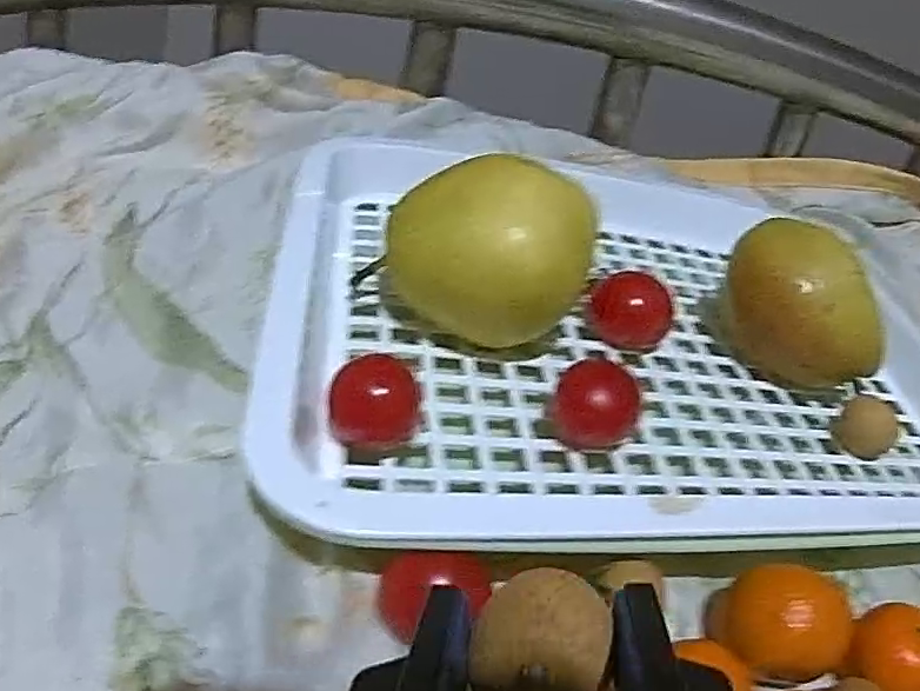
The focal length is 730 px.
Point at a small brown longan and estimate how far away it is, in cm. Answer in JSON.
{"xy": [540, 649], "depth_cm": 10.5}
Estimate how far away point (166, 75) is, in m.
0.338
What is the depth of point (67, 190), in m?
0.289
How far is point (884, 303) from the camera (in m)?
0.366
